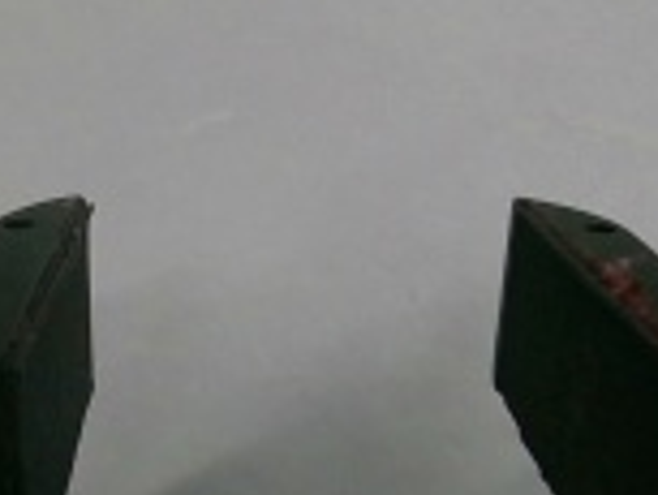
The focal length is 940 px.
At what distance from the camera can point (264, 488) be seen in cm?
12.2

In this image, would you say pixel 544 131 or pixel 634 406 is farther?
pixel 544 131

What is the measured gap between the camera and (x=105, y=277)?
0.14 m

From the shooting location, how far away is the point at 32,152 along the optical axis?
156 mm

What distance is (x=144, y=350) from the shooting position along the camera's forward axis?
133 millimetres

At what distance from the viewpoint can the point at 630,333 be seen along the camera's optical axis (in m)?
0.08

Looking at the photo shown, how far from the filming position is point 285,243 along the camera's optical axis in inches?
5.76

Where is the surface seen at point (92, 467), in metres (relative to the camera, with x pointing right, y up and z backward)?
(-0.032, -0.029, -0.122)

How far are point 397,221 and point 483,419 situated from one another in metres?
0.04

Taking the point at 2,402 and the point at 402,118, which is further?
the point at 402,118

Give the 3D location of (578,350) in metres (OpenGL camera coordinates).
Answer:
(0.022, -0.009, -0.088)

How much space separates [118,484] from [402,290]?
50 millimetres

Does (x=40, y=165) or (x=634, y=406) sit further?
(x=40, y=165)

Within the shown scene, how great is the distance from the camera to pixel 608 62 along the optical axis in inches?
6.86

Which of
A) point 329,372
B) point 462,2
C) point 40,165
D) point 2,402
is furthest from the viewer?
point 462,2

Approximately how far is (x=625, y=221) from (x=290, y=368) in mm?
58

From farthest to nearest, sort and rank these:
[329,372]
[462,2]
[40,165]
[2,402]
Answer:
[462,2] → [40,165] → [329,372] → [2,402]

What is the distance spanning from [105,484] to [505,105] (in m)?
0.09

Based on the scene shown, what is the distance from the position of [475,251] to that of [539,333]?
5.2 centimetres

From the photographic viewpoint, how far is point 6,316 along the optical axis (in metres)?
0.07

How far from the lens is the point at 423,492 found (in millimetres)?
122

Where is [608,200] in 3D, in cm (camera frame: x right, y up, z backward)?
(4.3, 0.8, -15.4)
